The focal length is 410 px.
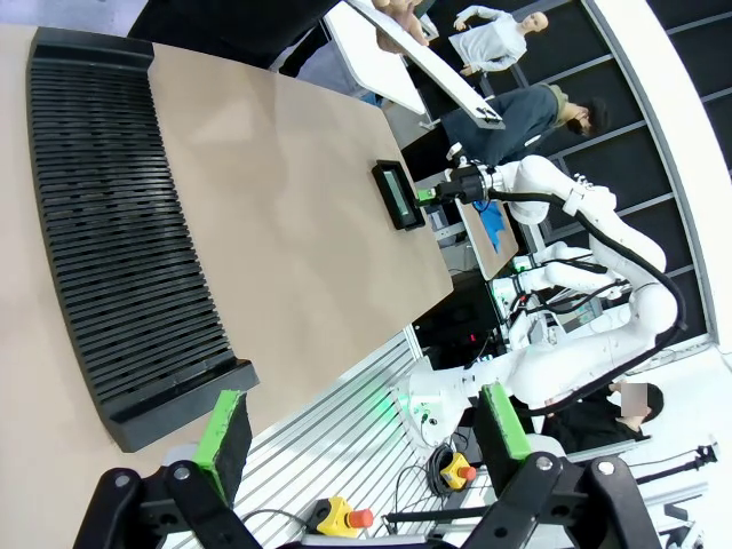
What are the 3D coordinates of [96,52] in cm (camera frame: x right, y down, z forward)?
(-33.2, -28.2, 37.8)

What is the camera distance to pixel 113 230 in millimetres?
379

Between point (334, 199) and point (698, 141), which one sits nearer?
point (334, 199)

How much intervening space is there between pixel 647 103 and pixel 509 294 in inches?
127.19

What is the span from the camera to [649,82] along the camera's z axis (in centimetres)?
326.3

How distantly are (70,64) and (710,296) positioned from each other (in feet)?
17.141

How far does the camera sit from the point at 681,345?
154.33 inches

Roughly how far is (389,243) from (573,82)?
4240mm

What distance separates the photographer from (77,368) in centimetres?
31.7

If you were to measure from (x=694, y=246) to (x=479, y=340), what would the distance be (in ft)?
11.135

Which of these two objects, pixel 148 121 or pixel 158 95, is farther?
pixel 158 95

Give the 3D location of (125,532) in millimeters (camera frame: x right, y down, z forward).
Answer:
(-61, 64, 78)

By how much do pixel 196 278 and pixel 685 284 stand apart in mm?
5129

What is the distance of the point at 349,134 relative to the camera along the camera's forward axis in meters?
0.953

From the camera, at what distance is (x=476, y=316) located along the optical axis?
2.182 metres

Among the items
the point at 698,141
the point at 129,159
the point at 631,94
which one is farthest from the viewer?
the point at 631,94

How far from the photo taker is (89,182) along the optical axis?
1.198 feet

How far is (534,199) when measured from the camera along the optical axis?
91.3 centimetres

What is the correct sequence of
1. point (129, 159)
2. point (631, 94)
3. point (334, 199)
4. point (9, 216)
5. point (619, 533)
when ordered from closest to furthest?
point (619, 533), point (9, 216), point (129, 159), point (334, 199), point (631, 94)

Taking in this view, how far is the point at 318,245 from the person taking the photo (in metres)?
0.719

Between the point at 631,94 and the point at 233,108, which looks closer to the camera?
the point at 233,108

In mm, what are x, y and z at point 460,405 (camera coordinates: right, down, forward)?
(250, 329, 1041)

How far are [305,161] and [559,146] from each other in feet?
14.113
